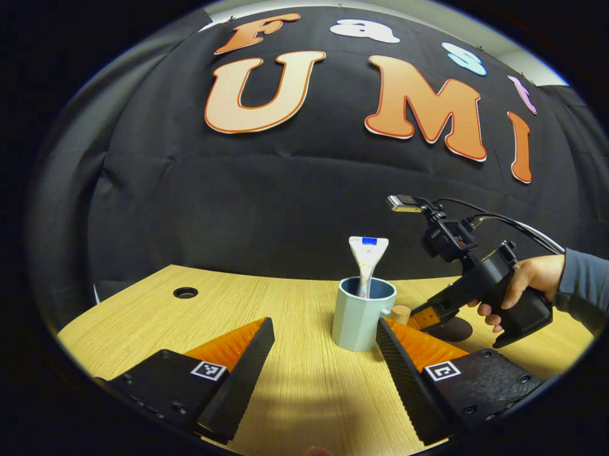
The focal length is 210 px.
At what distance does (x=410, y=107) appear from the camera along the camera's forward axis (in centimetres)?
36.5

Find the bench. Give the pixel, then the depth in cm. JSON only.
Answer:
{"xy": [169, 310], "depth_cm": 30.7}

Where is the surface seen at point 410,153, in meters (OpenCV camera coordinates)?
(0.252, -0.208, 0.412)

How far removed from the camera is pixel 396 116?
0.379 metres

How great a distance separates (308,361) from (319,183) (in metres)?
0.394

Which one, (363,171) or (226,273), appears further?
(226,273)

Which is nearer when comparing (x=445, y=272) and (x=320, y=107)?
(x=320, y=107)

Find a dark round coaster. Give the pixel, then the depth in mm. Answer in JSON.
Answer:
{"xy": [455, 329], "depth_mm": 250}

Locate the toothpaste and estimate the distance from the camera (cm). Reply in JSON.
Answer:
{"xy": [367, 263], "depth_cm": 24.6}

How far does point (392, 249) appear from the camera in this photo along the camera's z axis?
1.605 feet

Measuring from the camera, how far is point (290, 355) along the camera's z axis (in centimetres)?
23.7

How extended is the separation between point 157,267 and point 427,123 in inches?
36.04

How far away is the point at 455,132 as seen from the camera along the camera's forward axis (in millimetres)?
365

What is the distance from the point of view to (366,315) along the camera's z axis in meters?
0.226

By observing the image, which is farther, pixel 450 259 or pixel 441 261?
pixel 441 261

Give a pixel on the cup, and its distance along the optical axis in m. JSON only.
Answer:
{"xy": [360, 313], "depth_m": 0.230}

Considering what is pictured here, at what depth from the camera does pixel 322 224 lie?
18.69 inches

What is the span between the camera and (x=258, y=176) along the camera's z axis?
0.445 m

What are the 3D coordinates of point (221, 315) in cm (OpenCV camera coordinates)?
(-16.1, 18.4, 32.7)

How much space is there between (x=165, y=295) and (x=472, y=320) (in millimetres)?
670

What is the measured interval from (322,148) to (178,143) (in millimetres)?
396
